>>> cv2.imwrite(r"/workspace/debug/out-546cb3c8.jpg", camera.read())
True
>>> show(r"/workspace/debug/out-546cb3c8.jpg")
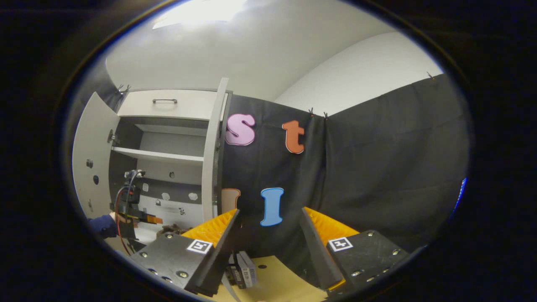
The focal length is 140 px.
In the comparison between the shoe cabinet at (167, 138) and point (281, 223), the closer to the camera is the shoe cabinet at (167, 138).
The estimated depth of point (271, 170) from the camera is 832 mm.
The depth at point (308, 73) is 1744 mm.
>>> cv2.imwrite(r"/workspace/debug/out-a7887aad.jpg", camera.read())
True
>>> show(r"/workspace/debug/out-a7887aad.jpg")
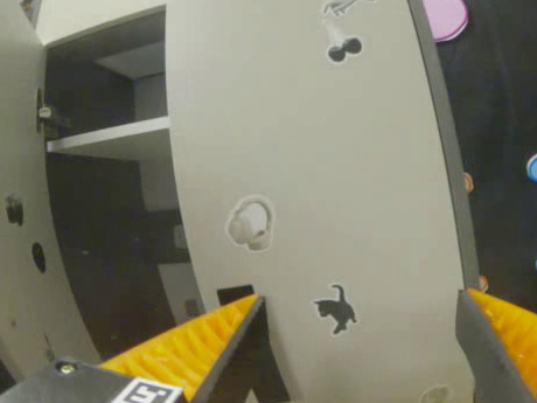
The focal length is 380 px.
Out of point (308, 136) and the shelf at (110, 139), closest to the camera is point (308, 136).
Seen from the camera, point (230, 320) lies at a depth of 144 mm.
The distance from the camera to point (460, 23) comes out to 591 mm.
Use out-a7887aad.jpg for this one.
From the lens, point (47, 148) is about 455 mm away.
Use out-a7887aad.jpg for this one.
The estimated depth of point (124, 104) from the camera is 665 mm.
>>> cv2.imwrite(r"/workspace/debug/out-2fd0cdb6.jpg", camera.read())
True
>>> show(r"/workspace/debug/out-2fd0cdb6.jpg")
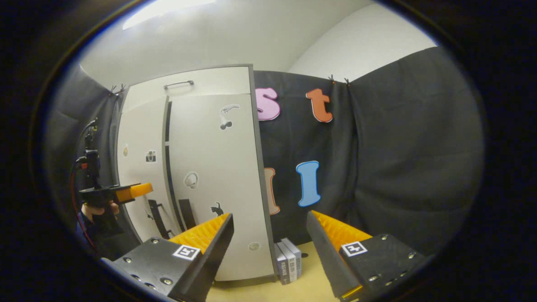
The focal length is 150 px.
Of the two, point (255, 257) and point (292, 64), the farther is point (292, 64).
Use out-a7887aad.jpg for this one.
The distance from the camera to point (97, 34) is 426 mm.
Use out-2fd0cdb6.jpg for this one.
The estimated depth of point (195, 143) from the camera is 391 mm.
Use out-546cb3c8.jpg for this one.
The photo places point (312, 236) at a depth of 92 mm.
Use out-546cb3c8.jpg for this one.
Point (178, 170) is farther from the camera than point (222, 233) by 500 mm.
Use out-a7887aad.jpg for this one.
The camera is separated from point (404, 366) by 356 mm.
